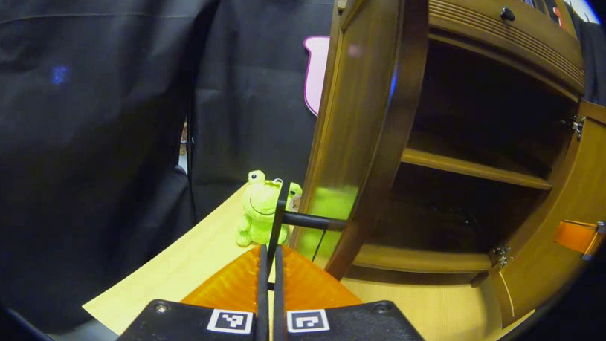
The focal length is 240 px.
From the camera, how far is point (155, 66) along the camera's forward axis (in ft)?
1.444

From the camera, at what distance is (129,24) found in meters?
0.317

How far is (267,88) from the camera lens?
64.1 cm

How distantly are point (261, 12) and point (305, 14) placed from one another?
137 mm

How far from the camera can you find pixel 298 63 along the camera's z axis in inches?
23.60

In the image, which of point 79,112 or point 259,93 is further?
point 259,93

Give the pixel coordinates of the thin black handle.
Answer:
(303,221)

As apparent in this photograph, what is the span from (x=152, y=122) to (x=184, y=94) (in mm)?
131

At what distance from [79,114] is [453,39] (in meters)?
0.648

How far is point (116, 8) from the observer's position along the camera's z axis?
10.38 inches

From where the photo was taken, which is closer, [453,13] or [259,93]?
[453,13]

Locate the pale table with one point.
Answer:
(171,274)

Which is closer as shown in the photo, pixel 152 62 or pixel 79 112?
pixel 79 112

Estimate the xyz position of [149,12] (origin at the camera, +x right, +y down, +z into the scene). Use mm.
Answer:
(-347, -403, 343)

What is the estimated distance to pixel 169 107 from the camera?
1.802 feet

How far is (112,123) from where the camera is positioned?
1.290 ft

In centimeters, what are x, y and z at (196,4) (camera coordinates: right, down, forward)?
(-28.2, -51.3, 45.3)

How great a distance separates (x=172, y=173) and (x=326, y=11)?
2.341 feet

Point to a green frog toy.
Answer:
(262,208)

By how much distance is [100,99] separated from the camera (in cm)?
33.7
